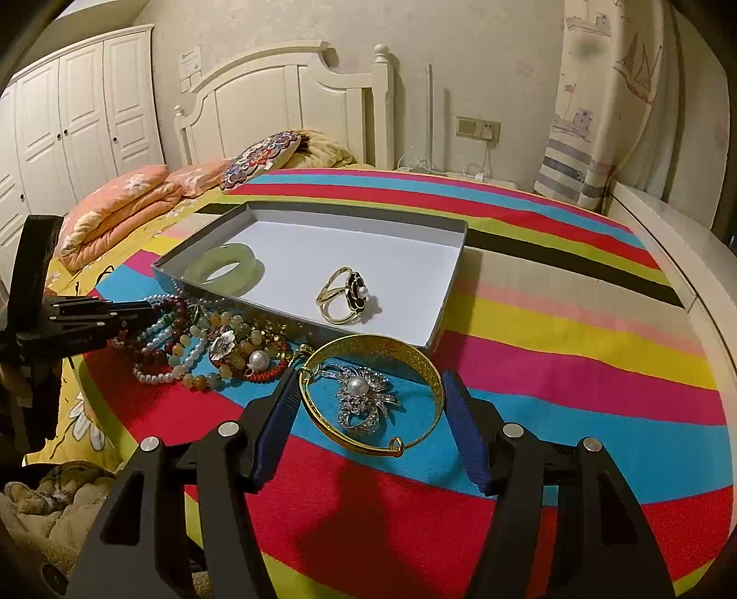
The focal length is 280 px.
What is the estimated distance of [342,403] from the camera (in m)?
0.15

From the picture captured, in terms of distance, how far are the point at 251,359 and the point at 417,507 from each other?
0.431 ft

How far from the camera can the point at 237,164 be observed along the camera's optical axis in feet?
3.14

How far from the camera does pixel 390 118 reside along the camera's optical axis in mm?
1000

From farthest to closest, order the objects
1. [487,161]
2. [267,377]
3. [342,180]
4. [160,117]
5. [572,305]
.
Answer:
[160,117]
[487,161]
[342,180]
[572,305]
[267,377]

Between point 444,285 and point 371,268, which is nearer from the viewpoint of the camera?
point 444,285

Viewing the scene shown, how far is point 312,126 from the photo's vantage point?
1133mm

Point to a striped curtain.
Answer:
[593, 115]

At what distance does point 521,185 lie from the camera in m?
0.98

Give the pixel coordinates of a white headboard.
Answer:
[285,106]

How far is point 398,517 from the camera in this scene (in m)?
0.11

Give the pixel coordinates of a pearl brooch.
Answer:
[361, 401]

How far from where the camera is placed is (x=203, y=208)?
466 millimetres

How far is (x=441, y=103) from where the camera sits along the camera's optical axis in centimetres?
90.9

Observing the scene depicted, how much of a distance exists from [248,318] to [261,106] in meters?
1.49

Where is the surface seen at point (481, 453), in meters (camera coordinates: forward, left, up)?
(0.066, -0.030, -0.041)

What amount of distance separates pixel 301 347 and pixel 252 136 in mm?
1579

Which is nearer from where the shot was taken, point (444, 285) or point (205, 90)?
point (444, 285)

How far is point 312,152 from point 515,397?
3.837 feet

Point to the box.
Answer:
(453, 258)

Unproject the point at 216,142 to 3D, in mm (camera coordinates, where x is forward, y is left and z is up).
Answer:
(1382, 969, 1024)

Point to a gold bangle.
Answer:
(428,369)
